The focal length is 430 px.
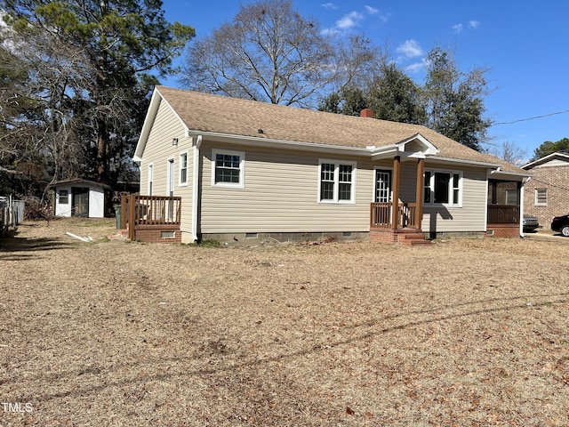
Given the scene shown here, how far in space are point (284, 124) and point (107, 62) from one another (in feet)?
60.2

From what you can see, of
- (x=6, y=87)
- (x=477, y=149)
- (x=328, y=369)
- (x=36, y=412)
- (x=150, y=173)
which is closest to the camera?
(x=36, y=412)

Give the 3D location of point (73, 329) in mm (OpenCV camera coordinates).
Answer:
(-2309, 1269, 4648)

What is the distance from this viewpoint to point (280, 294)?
6340mm

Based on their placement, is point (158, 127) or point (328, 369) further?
point (158, 127)

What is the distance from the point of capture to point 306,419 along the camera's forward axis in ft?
9.51

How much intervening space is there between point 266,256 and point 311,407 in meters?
7.34

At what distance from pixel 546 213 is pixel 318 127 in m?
20.1

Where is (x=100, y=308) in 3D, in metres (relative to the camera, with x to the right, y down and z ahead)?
(-2.40, 1.23, 5.53)

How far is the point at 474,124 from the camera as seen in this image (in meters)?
30.4

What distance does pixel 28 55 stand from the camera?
82.0 ft

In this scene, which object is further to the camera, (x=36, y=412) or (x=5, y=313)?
(x=5, y=313)

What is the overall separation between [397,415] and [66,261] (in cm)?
818

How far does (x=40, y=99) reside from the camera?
25.2m

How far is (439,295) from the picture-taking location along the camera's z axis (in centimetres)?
615

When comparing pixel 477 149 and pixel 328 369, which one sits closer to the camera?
pixel 328 369

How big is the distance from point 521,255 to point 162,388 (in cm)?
1067

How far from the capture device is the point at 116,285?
22.7 ft

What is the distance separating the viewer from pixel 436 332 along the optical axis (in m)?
4.62

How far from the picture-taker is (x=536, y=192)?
28.1 metres

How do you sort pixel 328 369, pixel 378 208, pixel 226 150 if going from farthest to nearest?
1. pixel 378 208
2. pixel 226 150
3. pixel 328 369

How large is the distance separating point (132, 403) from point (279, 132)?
10.8m

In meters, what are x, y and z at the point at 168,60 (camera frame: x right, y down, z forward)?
(-8.05, -10.64, 29.48)
